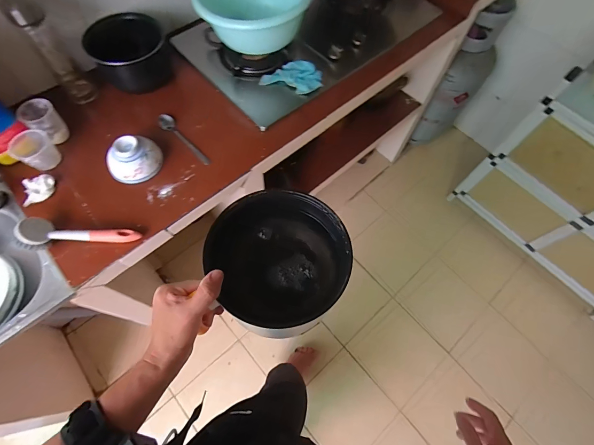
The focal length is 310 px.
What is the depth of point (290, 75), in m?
0.747
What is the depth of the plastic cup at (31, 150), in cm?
64.1
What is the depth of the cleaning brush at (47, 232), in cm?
57.2
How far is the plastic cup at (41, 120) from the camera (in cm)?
66.0
